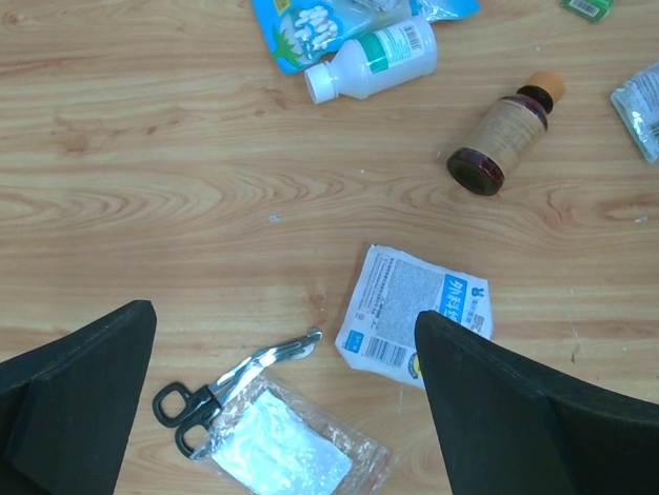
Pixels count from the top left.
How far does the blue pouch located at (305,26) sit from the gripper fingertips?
about 12.4 inches

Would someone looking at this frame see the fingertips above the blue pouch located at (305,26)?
no

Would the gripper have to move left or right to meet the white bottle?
right

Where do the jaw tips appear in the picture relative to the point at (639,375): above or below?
above

